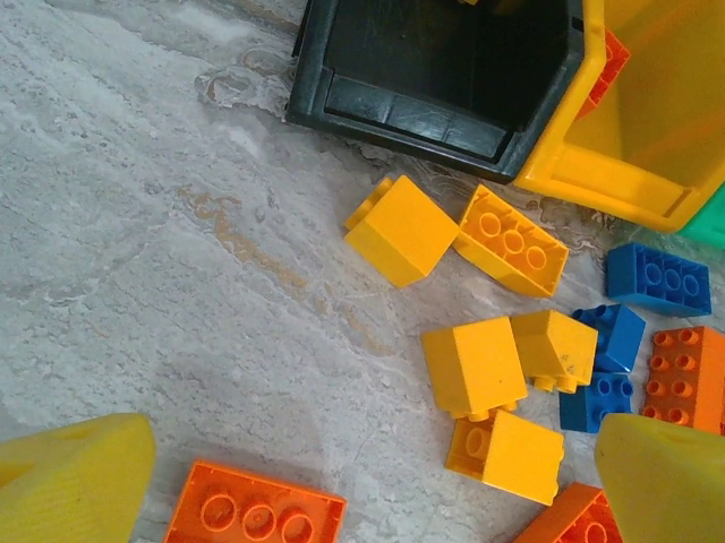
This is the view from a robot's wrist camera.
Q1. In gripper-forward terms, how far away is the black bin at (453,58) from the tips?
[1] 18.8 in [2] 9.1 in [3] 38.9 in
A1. 2

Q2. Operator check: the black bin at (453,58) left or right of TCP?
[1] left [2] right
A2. 2

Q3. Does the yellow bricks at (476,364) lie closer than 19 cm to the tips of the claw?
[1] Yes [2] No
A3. 1

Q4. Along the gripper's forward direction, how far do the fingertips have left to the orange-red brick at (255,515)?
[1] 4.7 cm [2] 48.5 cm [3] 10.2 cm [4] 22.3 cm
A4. 1

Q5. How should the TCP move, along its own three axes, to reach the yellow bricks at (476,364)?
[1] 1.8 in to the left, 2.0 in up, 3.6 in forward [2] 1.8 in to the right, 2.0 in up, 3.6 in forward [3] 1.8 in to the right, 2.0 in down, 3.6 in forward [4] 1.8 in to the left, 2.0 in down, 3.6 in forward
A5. 3

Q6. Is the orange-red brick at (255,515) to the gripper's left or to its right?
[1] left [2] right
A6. 1

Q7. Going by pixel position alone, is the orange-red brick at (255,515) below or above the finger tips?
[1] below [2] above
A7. 1

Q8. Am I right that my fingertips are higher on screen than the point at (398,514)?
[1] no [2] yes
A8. 2

